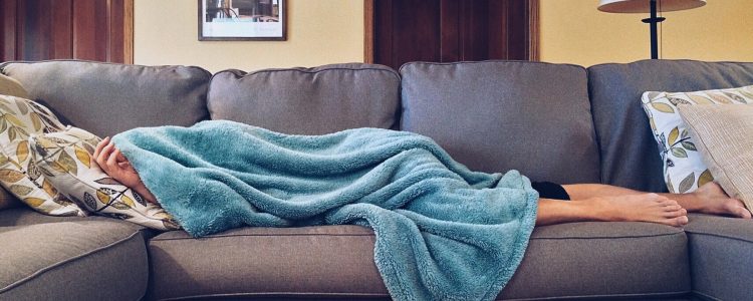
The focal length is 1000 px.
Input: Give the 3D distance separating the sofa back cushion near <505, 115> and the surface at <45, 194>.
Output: About 4.3 ft
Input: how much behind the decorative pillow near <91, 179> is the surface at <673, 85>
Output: About 2.0 ft
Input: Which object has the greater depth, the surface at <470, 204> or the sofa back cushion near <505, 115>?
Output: The sofa back cushion near <505, 115>
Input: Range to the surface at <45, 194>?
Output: About 8.1 ft
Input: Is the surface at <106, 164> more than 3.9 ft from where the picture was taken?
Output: Yes
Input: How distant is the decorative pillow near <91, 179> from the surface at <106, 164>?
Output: About 0.2 ft
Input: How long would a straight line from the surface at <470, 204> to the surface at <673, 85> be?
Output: About 3.3 ft
